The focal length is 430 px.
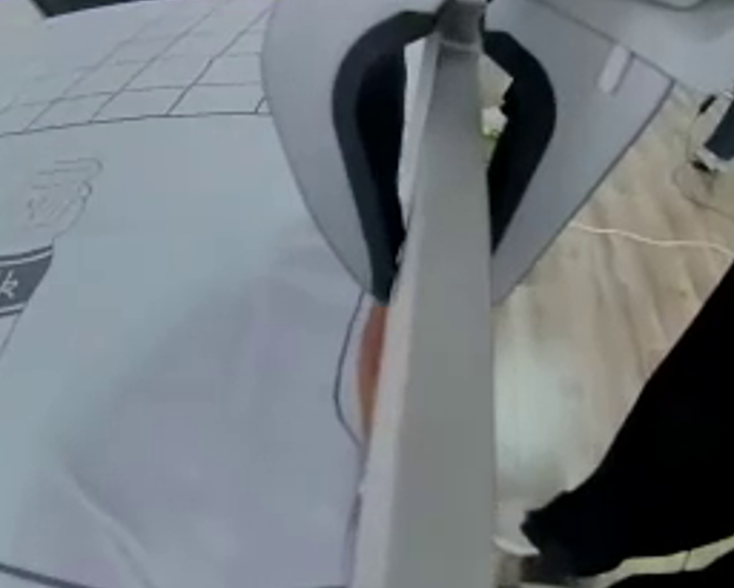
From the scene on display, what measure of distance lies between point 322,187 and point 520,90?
0.060m

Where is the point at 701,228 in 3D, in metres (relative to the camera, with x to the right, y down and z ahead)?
(1.325, -0.316, 1.476)

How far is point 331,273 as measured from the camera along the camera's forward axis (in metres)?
0.201

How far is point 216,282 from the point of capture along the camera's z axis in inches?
7.80

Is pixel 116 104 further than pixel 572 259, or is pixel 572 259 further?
pixel 572 259

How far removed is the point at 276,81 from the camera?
0.111 meters

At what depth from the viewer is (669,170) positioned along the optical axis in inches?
67.95

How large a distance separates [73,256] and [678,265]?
1665 millimetres

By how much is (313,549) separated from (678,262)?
5.429ft

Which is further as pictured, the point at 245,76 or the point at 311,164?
the point at 245,76

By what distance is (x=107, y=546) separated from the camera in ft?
0.402

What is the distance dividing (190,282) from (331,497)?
12.0 cm

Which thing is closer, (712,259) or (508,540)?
(508,540)

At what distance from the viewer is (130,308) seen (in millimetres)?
189

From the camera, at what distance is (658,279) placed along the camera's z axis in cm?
126.5

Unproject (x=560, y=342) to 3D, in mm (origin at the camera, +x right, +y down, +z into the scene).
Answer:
(520, 121, 1092)

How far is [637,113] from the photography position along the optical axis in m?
0.095

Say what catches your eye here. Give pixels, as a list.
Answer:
- pale grey top rail (431, 388)
